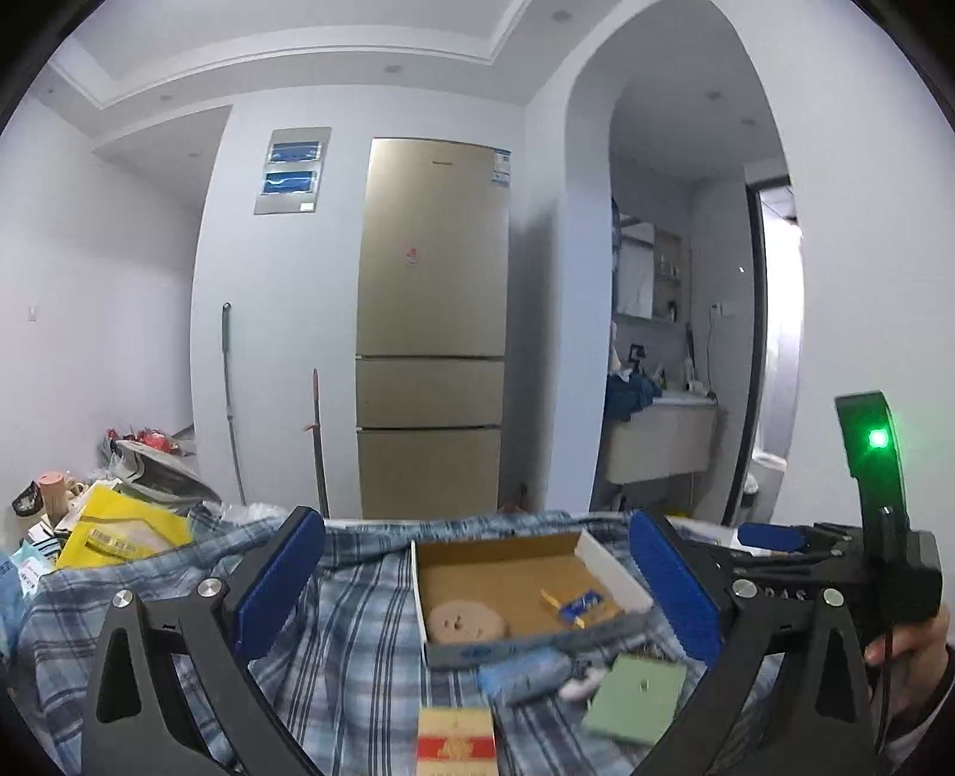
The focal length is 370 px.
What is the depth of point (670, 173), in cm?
188.9
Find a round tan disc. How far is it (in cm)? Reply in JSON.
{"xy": [455, 621], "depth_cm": 32.8}
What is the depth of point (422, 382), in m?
1.25
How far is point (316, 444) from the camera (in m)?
1.36
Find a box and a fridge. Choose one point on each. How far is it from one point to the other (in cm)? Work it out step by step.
Box: at (505, 575), depth: about 43.9 cm
Fridge: at (433, 268), depth: about 119.6 cm
Difference across the image: about 71.1 cm
Depth difference = 119.6 - 43.9 = 75.7 cm
Straight-line distance = sqrt(difference across the image^2 + depth difference^2) = sqrt(71.1^2 + 75.7^2) = 103.9 cm
